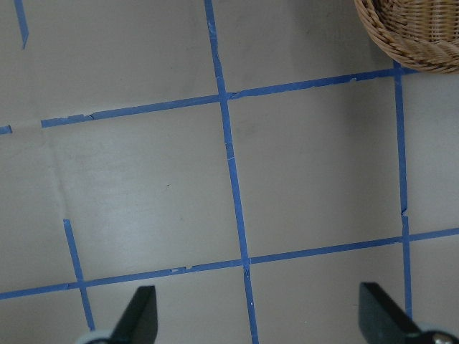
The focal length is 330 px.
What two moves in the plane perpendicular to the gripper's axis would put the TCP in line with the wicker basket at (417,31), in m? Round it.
0.22 m right, 0.21 m up.
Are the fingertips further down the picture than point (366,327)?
No.
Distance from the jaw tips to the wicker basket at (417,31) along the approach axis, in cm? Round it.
29 cm.
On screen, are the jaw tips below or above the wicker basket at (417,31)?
Below.
